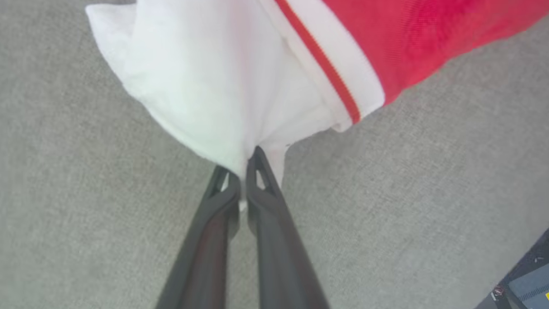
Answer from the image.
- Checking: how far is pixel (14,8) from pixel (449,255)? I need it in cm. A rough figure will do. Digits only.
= 29
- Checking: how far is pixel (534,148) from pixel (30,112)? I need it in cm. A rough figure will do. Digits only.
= 28
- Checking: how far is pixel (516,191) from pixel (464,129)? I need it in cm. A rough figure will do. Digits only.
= 5
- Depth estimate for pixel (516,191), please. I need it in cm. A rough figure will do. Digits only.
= 16
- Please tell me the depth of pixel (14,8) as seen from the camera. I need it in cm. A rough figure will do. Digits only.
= 13
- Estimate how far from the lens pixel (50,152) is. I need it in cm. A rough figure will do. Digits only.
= 15
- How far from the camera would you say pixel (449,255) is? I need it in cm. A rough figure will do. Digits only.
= 17
